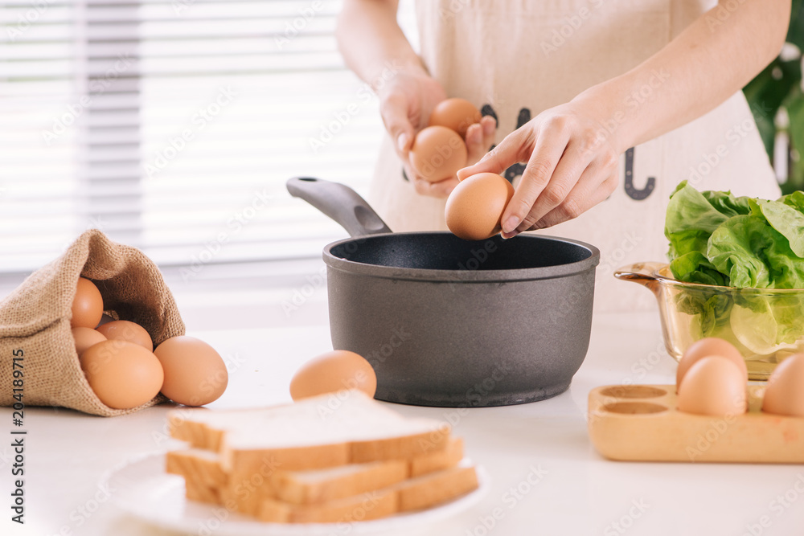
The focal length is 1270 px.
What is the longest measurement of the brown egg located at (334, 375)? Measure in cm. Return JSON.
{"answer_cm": 5.8}
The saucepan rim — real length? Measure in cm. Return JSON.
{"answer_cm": 19.0}
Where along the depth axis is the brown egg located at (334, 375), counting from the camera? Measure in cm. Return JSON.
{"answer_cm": 87.6}
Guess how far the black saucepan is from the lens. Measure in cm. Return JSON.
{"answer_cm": 89.1}
